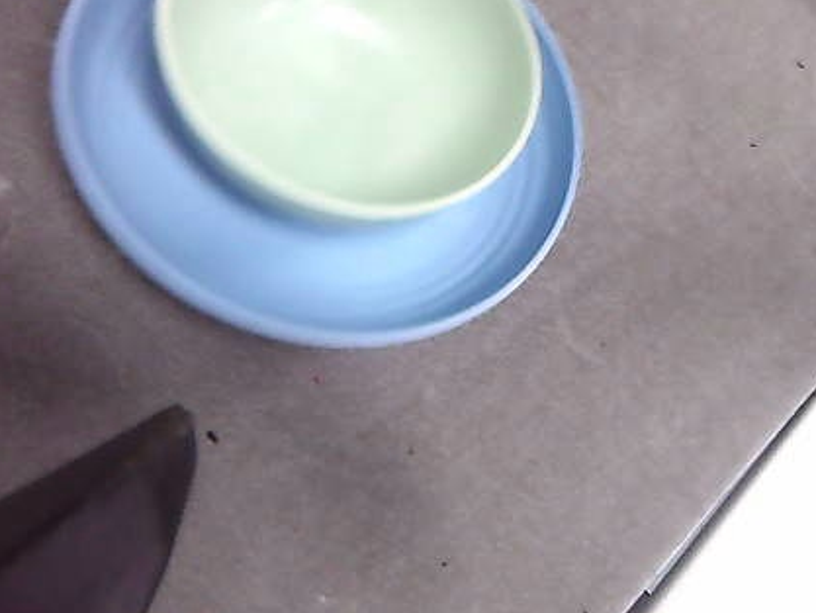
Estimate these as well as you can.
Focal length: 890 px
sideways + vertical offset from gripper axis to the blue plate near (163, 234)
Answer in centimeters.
left 13.4 cm, down 5.0 cm
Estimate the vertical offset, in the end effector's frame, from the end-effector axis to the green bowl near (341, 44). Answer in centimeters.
up 0.4 cm
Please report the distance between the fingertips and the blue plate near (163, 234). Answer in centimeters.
24.3 cm
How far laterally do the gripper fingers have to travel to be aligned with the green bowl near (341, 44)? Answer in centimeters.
left 8.2 cm
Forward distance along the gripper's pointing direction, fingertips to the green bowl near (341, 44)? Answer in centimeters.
28.4 cm
